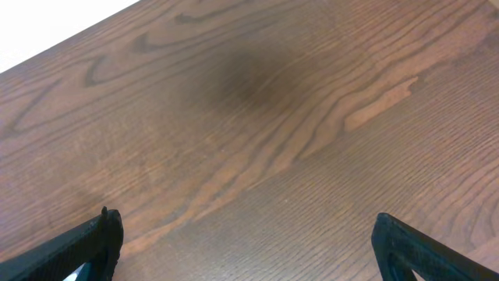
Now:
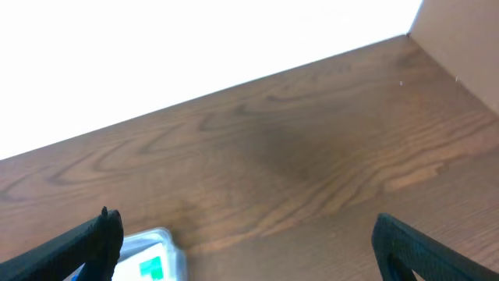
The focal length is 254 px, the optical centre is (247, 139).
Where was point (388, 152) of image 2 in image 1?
[348, 73]
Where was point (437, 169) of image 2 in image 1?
[410, 87]
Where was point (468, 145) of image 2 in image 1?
[447, 46]
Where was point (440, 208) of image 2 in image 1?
[415, 139]
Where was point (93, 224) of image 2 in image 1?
on the gripper
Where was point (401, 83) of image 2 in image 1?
out of view
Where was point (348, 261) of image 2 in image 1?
[308, 231]
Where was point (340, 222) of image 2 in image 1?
[294, 181]
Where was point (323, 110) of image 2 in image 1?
[258, 25]
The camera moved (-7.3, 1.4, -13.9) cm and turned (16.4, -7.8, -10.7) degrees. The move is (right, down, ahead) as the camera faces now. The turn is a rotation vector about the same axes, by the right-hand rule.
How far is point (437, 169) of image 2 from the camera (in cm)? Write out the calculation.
In image 1: (410, 87)
Lens distortion: small
Corrected for the turn = (410, 87) rotated by (-16.4, 7.8, 10.7) degrees = (464, 196)
Parallax in x = 464 - 437 = 27 px
Pixels from centre = 464 - 247 = 217 px
Depth = (focal length · move right - pixels from centre · move ahead) / parallax = (254 · (-7.3) - 217 · (-13.9)) / 27 = (-1854.2 - (-3016.3)) / 27 = 1162.1 / 27 = 43.0 cm
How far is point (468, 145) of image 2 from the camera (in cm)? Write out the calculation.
In image 1: (447, 46)
Lens distortion: small
Corrected for the turn = (447, 46) rotated by (-16.4, 7.8, 10.7) degrees = (508, 160)
Parallax in x = 508 - 468 = 40 px
Pixels from centre = 508 - 247 = 261 px
Depth = (focal length · move right - pixels from centre · move ahead) / parallax = (254 · (-7.3) - 261 · (-13.9)) / 40 = (-1854.2 - (-3627.9)) / 40 = 1773.7 / 40 = 44.3 cm
